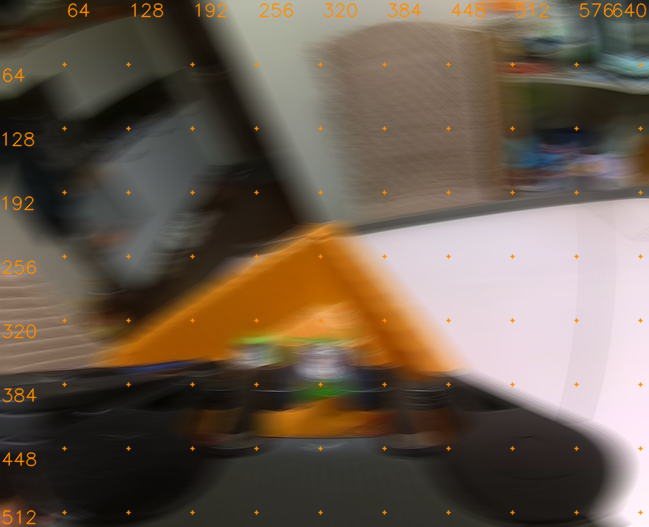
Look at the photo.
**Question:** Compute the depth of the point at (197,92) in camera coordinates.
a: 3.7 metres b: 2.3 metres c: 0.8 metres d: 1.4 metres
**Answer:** b: 2.3 metres

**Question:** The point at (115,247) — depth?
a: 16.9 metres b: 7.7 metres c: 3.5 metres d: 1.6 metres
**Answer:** d: 1.6 metres

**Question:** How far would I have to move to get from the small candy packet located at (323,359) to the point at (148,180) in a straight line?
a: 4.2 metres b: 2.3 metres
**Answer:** b: 2.3 metres

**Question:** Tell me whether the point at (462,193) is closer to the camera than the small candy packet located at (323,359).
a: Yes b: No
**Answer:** b: No

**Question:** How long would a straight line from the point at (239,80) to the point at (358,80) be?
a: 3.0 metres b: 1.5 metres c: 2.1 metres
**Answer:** c: 2.1 metres

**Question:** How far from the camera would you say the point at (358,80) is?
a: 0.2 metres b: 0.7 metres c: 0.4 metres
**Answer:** b: 0.7 metres

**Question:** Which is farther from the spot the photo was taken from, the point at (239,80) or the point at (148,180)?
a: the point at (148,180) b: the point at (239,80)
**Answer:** b: the point at (239,80)

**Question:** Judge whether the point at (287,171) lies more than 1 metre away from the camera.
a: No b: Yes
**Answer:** b: Yes

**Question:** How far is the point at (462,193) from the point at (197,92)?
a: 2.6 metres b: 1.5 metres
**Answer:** a: 2.6 metres

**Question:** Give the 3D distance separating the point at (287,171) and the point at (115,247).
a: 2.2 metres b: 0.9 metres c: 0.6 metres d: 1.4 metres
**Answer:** d: 1.4 metres

